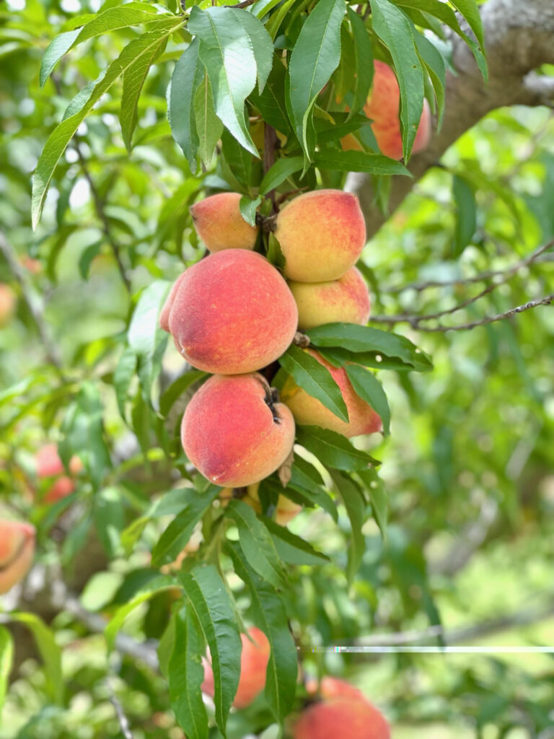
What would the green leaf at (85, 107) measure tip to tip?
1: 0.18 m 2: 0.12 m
2
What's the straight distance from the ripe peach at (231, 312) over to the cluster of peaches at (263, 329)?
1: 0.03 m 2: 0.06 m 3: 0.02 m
3
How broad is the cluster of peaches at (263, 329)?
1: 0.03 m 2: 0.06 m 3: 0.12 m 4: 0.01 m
3
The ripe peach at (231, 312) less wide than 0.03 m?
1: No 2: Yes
1
